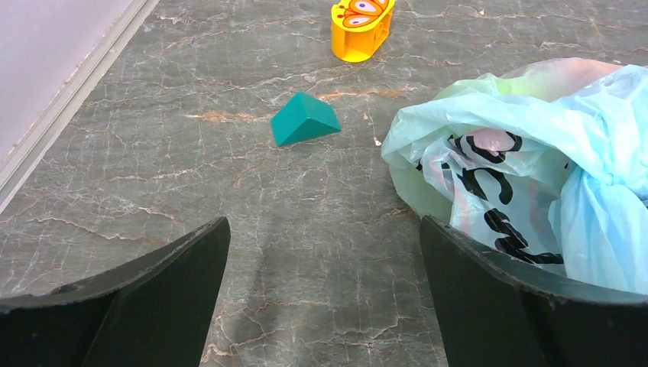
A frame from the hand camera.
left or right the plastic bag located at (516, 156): right
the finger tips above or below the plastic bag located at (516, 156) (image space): below
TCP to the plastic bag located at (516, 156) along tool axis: 0.7 centimeters
